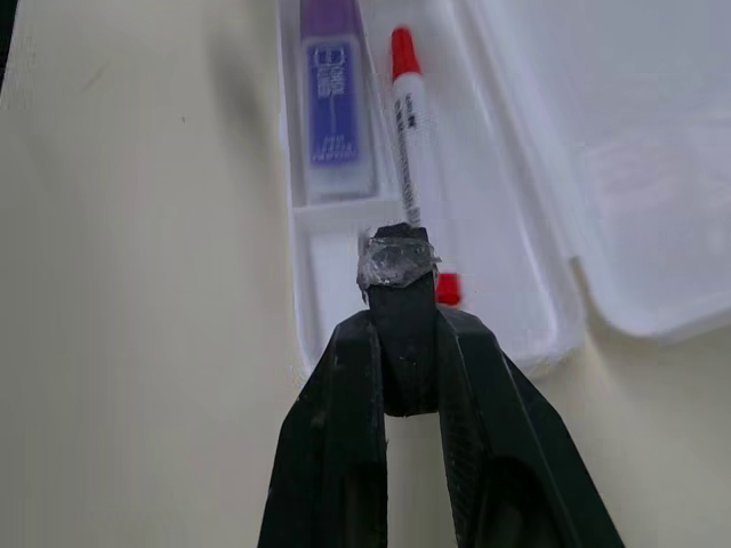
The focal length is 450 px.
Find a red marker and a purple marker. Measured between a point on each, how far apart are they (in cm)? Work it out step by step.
Red marker: pixel (423, 188), depth ≈ 16.0 cm
Purple marker: pixel (336, 131), depth ≈ 16.6 cm
Gap across the image ≈ 3.8 cm
Depth gap = 16.6 − 16.0 = 0.6 cm
Straight-line distance = √(gap across the image² + depth gap²) = √(3.8² + 0.6²) = 3.8 cm
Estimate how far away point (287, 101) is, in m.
0.194
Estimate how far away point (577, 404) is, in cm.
14.0
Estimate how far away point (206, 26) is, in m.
0.217
